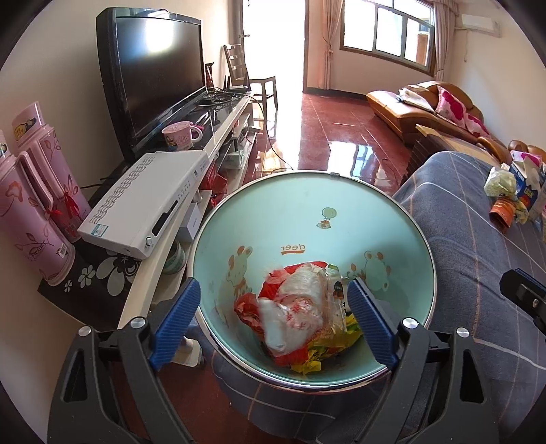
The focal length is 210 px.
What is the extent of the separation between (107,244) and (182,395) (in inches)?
23.82

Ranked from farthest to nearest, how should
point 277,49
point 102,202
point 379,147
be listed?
1. point 277,49
2. point 379,147
3. point 102,202

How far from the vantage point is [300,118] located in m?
2.077

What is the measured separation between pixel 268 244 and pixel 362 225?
12.9 centimetres

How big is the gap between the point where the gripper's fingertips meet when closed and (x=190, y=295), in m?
0.054

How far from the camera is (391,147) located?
1686 millimetres

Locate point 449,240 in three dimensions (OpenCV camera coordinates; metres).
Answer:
(0.173, 0.015, 0.152)

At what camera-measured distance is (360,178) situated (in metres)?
1.336

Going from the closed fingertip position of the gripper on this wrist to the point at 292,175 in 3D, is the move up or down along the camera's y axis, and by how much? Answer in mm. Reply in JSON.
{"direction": "up", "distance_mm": 90}

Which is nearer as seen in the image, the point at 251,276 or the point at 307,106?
the point at 251,276

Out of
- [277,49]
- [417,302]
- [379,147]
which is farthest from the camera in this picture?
[277,49]

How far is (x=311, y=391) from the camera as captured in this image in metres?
0.093

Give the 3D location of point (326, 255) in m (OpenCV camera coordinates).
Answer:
(0.082, 0.048, 0.318)

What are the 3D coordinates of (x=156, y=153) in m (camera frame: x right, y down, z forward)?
(-0.348, -0.212, 0.533)

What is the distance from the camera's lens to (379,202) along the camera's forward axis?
0.218 m

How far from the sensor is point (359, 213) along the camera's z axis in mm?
247

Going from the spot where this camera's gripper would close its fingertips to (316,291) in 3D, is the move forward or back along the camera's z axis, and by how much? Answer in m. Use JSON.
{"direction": "forward", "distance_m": 0.083}

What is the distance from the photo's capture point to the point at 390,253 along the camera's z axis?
0.731 feet

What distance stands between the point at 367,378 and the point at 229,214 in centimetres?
18.6

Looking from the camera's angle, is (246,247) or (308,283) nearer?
(308,283)

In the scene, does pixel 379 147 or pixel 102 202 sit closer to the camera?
pixel 102 202

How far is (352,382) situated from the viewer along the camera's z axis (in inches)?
3.75

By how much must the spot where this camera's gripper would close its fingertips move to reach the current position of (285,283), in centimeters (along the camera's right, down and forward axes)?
(1.4, 3.0, 9.4)

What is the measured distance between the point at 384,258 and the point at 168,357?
24.8 centimetres

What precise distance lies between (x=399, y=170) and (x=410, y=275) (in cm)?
158.8

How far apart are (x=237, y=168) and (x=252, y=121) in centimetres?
58.0

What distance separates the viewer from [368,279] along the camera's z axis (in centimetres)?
27.2
